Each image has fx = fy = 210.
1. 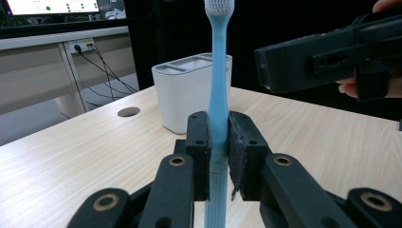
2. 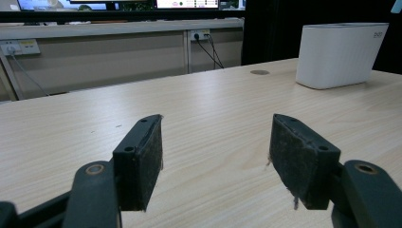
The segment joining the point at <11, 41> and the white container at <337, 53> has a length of 152.7 cm.
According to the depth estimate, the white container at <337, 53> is 36.3 cm from the camera.
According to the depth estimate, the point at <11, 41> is 112.6 cm from the camera.
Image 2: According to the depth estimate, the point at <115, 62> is 144.4 cm from the camera.
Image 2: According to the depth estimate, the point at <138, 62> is 151.8 cm from the camera.
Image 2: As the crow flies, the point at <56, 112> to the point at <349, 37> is 50.1 cm.
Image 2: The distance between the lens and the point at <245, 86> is 41.7 cm.
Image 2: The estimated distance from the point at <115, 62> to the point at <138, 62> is 15.8 cm.
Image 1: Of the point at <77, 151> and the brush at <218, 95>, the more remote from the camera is the point at <77, 151>.
